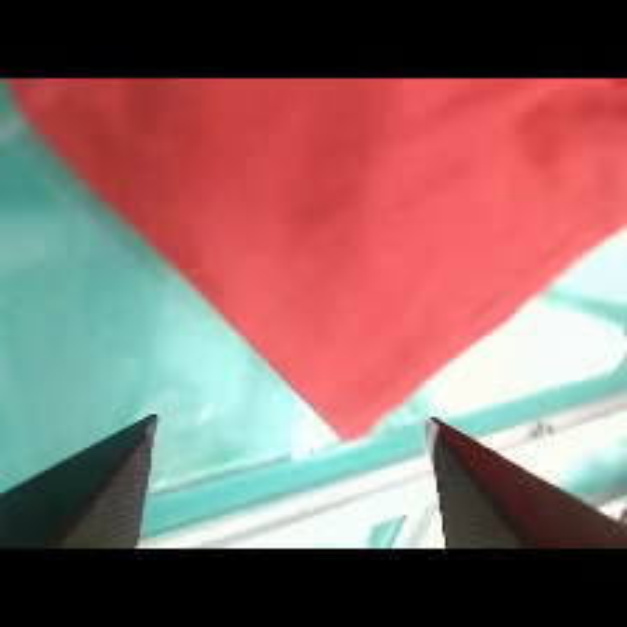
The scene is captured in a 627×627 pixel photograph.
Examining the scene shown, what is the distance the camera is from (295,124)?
198mm

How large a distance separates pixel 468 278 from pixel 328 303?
0.072 metres

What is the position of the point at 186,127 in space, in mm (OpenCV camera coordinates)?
(-29, -53, 182)

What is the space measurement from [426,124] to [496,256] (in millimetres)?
90

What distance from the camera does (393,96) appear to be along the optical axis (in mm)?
208

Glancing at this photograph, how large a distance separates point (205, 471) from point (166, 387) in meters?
0.064

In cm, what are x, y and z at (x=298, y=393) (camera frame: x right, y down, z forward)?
(0.2, 3.0, 28.9)

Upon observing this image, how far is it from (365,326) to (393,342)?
0.079 ft

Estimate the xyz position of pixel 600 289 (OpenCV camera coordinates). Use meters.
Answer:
(0.163, -0.018, 0.355)

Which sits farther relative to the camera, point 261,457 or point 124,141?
point 261,457

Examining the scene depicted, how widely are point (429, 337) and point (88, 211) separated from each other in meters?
0.176

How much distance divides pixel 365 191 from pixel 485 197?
6.0cm

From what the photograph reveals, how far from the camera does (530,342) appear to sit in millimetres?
358

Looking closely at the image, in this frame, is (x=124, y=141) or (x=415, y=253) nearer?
(x=124, y=141)

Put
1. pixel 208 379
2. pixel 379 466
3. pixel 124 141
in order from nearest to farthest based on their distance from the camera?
pixel 124 141, pixel 208 379, pixel 379 466

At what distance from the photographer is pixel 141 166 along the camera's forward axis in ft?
0.602

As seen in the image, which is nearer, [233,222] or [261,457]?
[233,222]

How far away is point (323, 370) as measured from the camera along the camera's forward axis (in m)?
0.287

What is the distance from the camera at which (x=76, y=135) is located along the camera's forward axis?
170mm

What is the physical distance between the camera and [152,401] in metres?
0.248

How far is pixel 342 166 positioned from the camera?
217 millimetres

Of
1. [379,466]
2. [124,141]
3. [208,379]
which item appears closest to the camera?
[124,141]

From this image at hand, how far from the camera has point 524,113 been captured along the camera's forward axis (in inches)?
9.50
